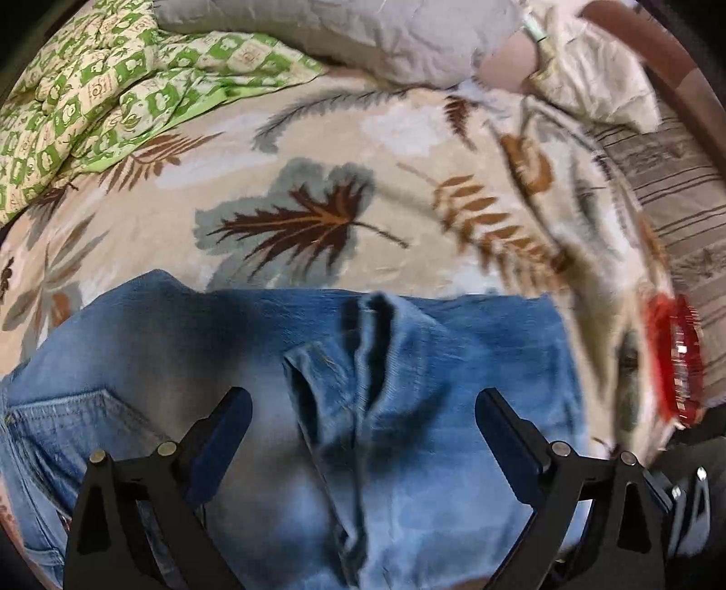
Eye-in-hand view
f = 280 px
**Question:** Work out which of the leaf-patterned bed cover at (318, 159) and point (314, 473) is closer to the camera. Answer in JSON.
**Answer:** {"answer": "point (314, 473)"}

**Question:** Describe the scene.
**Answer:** Blue denim clothing lies partly folded on a beige fabric printed with brown and grey leaves. A grey cushion-like item and a green and cream patterned cloth are at the top, and a shiny red object is at the right. Two black gripper fingers reach in from the bottom.

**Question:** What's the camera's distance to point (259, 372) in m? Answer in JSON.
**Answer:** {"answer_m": 0.115}

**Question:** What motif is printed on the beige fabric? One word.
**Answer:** Leaves

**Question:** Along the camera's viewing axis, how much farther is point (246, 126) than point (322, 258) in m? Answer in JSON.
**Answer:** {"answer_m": 0.039}

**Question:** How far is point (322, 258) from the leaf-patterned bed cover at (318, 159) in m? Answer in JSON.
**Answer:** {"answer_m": 0.102}

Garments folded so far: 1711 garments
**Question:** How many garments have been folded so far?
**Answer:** So far, 1711 garments have been folded.

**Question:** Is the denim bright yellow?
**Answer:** No, the denim is blue.

